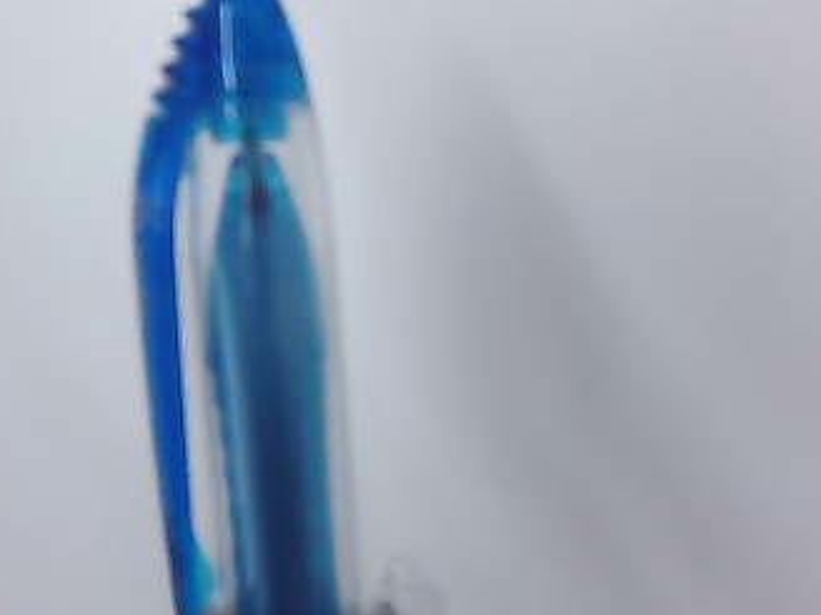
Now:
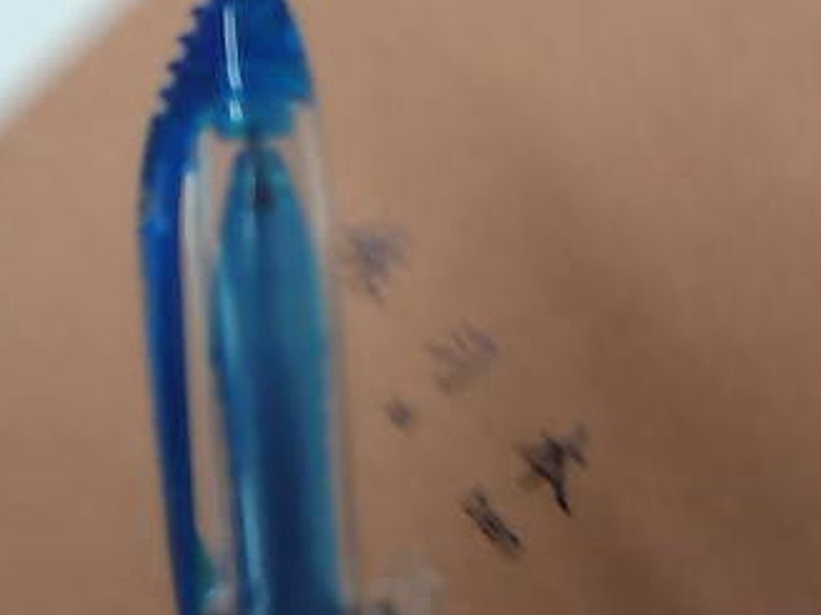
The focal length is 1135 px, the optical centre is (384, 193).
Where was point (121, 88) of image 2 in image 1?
out of view
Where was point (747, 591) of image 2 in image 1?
out of view
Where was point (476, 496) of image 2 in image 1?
out of view
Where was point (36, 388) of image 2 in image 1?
out of view
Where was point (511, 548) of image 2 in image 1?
out of view
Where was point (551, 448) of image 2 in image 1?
out of view
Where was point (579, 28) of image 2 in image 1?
out of view
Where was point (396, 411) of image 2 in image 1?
out of view
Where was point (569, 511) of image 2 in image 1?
out of view
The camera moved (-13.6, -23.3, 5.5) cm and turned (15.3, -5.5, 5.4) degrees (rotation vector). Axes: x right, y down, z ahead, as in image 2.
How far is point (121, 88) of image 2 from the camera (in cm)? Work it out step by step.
In image 1: out of view, so can't triangulate
Depth by eye ≈ 21.3 cm
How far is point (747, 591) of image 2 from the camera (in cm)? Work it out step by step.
In image 1: out of view, so can't triangulate
Depth by eye ≈ 16.7 cm
